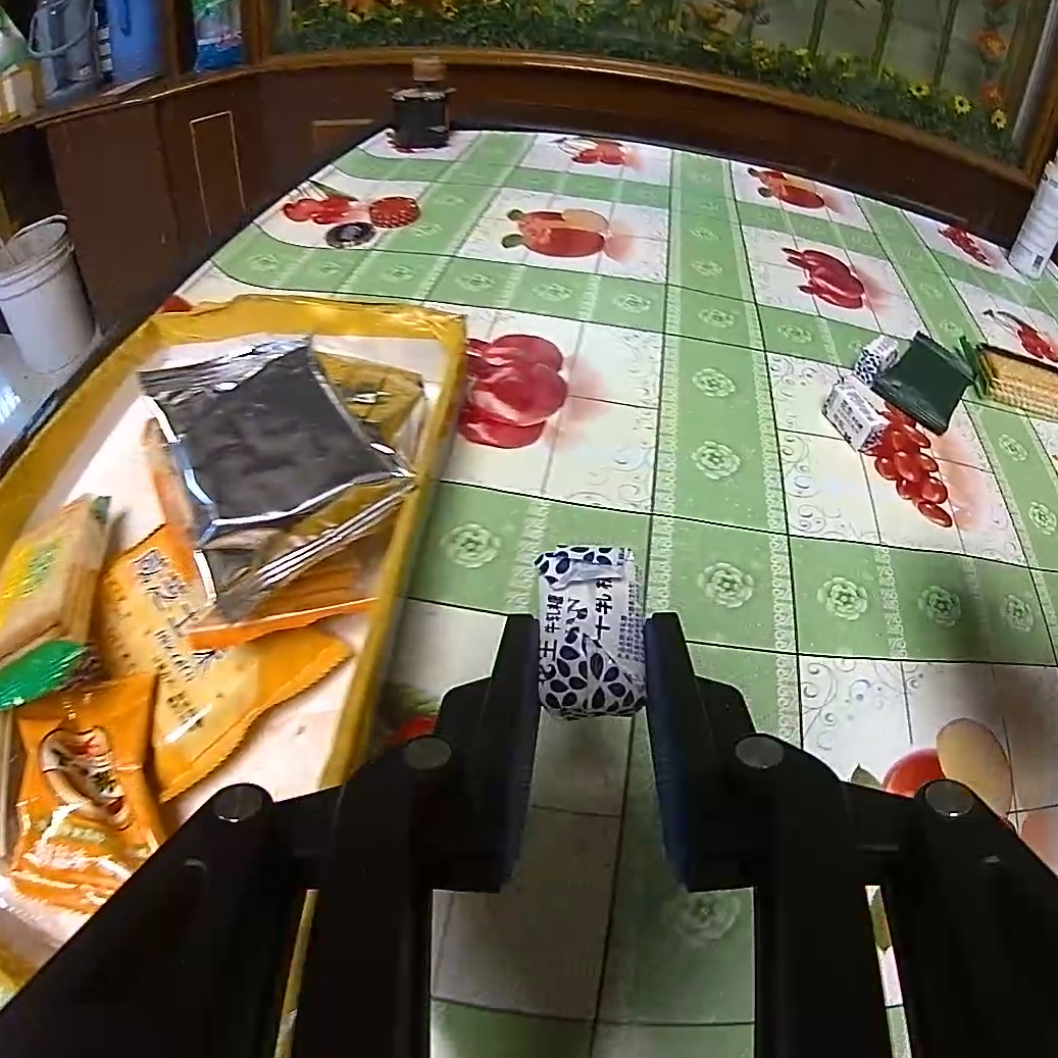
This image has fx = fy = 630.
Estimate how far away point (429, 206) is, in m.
0.453
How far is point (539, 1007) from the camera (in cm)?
12.9
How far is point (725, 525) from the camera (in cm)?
26.2
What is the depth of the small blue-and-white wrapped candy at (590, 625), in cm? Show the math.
Actual size: about 3.5 cm
Endpoints: (587, 544), (594, 717)
Size in pixels = sqrt((594 - 587)^2 + (717 - 544)^2) = 173 px
Distance = focal length * actual size / size in pixels = 630 * 3.5 / 173 = 12.7 cm
